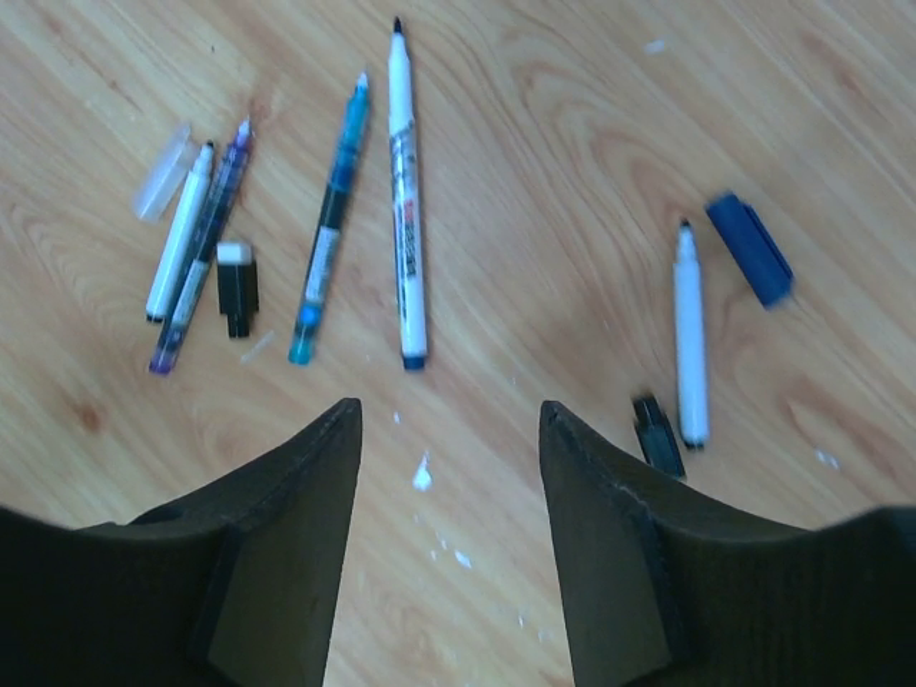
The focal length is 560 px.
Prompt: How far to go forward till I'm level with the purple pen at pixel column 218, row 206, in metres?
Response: About 0.112 metres.

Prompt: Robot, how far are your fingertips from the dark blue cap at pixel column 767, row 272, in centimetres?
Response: About 13.0 centimetres.

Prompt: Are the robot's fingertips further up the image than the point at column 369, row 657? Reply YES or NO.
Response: YES.

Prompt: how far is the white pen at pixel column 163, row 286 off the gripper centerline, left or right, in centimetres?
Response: Left 12.2 centimetres.

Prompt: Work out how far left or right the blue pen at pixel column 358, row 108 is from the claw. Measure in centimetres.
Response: Left 3.1 centimetres.

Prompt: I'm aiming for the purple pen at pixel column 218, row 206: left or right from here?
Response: Left.

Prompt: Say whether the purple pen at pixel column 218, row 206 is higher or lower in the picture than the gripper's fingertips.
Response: Higher.

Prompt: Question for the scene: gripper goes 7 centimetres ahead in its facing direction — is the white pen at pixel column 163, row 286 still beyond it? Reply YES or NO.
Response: YES.

